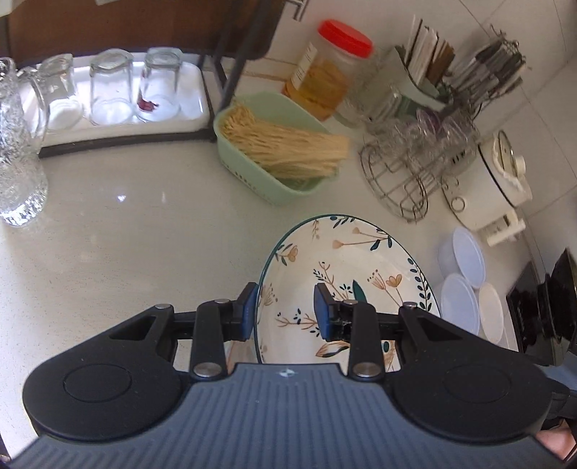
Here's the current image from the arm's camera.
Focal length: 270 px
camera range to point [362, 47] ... 33 centimetres
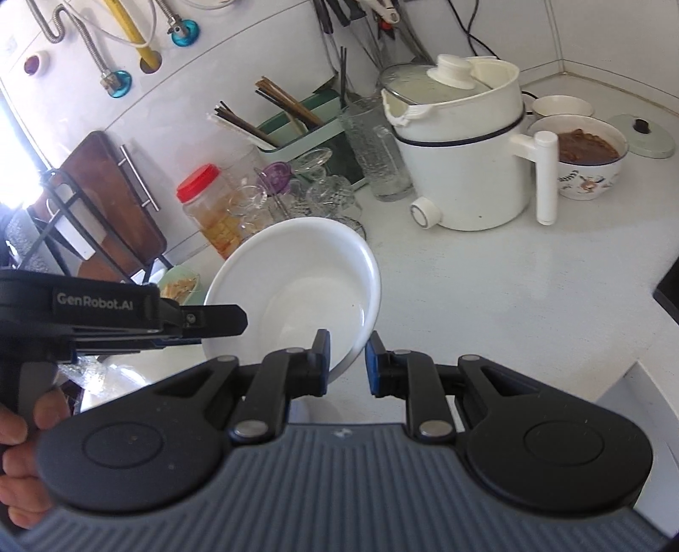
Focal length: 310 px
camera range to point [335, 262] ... 18 centimetres
